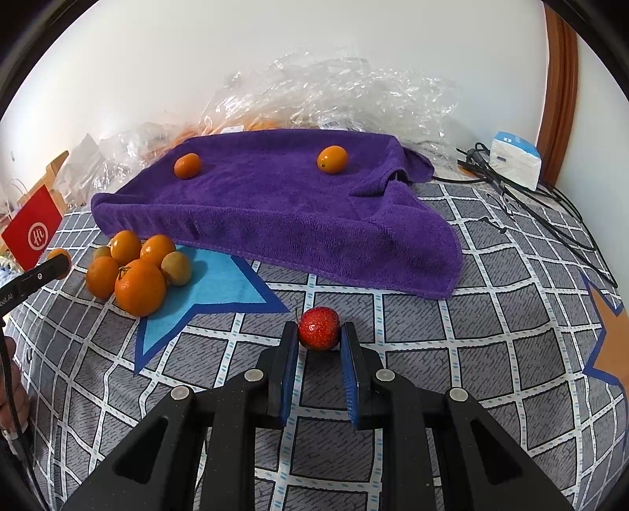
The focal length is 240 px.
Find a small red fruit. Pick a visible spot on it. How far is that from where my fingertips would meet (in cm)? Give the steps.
Where the fingertips would meet: pixel (321, 334), depth ≈ 12.9 cm
Small red fruit: pixel (319, 328), depth ≈ 11.0 cm
Forward = object depth − fingertip depth = 11.0 − 12.9 = -1.9 cm
Right of the fingertips ≈ -0.1 cm
Down from the fingertips ≈ -0.8 cm
Total distance = √(forward² + right² + down²) = √((-1.9)² + (-0.1)² + (-0.8)²) = 2.1 cm
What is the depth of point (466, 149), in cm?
38.0
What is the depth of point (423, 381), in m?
0.108
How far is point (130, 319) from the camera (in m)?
0.141
